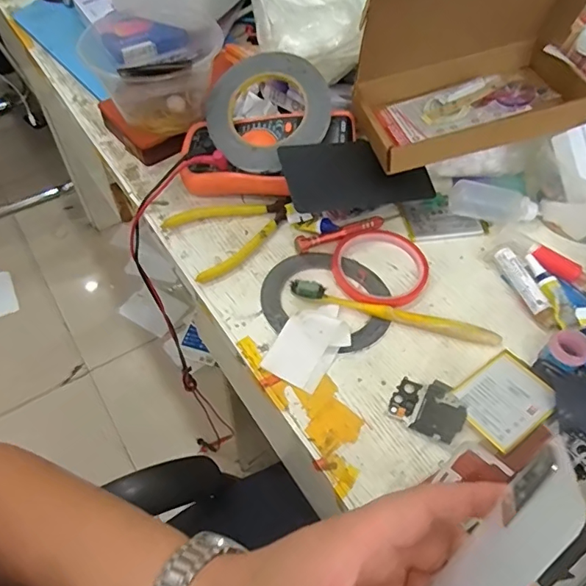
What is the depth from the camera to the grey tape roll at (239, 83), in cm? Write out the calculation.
Opposite edges: (204, 110), (332, 110)
Actual size across the view ≈ 12.9 cm
Apparent size = 332 - 204 = 128 px
Focal length ≈ 500 px
Depth = focal length × actual size / apparent size = 500 × 12.9 / 128 = 50.4 cm
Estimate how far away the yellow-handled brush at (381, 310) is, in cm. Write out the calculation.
Opposite edges: (290, 285), (501, 342)
Actual size across the view ≈ 19.4 cm
Apparent size = √((501 - 290)² + (342 - 285)²) = 219 px
Depth = focal length × actual size / apparent size = 500 × 19.4 / 219 = 44.3 cm
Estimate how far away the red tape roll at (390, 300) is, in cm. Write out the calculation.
Opposite edges: (330, 268), (429, 268)
Actual size across the view ≈ 9.4 cm
Apparent size = 429 - 330 = 99 px
Depth = focal length × actual size / apparent size = 500 × 9.4 / 99 = 47.5 cm
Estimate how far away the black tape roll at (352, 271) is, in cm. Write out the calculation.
Opposite edges: (260, 291), (388, 291)
Actual size across the view ≈ 11.9 cm
Apparent size = 388 - 260 = 128 px
Depth = focal length × actual size / apparent size = 500 × 11.9 / 128 = 46.5 cm
